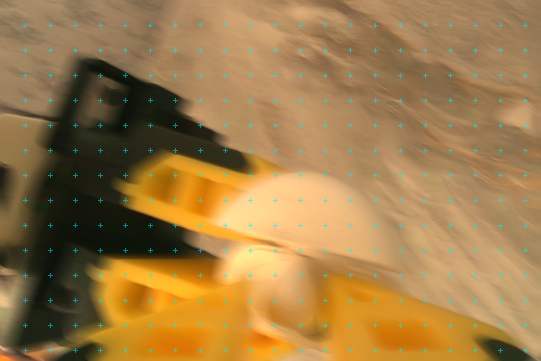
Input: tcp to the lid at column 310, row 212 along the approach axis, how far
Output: 0.7 cm
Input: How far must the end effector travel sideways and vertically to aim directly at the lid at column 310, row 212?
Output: 0.5 cm right and 1.8 cm up
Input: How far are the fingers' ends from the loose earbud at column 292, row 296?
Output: 0.7 cm
